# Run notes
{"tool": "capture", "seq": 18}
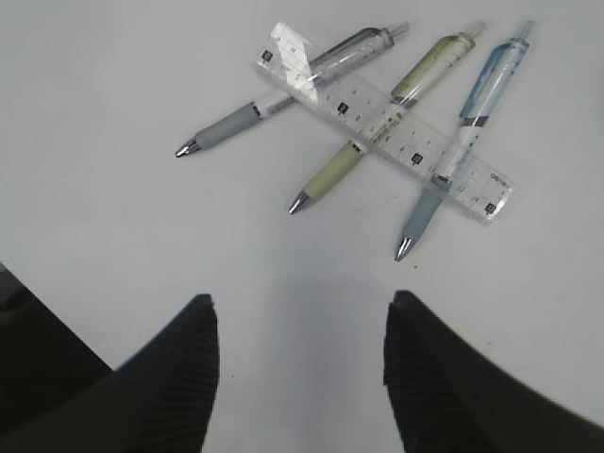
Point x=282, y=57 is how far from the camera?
26.5 centimetres
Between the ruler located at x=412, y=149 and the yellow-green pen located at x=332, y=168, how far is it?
4.7 centimetres
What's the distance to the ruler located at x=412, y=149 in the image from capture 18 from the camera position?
26.4 centimetres
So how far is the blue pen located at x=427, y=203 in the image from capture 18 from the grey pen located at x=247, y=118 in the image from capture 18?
11.4 centimetres
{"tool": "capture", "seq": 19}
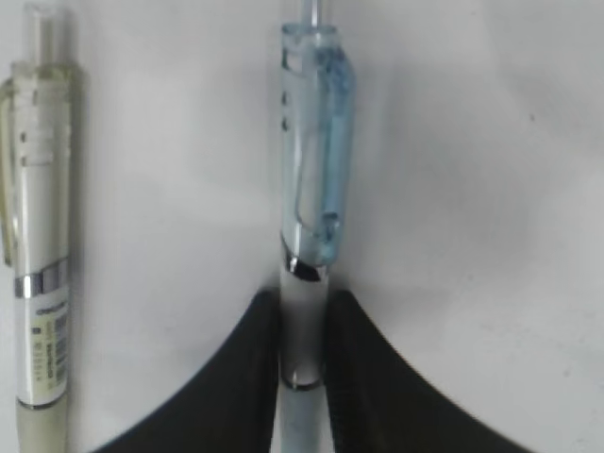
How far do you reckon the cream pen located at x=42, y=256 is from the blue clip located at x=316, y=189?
6.3 centimetres
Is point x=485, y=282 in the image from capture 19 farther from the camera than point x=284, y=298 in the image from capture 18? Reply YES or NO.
NO
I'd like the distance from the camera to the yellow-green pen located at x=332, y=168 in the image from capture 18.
26.8 centimetres
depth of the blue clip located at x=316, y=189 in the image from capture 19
10.0 centimetres
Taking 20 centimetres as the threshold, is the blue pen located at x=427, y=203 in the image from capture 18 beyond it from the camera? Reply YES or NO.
YES
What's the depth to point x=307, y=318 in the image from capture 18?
29.4 centimetres
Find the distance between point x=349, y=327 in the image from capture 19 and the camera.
9.6 centimetres
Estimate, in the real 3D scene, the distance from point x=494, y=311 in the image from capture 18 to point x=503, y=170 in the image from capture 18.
8.7 centimetres
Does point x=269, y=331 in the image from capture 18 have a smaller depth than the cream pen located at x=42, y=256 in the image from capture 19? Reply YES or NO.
NO
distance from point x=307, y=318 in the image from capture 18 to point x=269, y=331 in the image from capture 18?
2.6 centimetres
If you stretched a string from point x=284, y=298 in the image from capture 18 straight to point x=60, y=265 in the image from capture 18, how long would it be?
14.4 centimetres
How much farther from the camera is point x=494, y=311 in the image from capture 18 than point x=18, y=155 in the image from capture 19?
19.1 centimetres
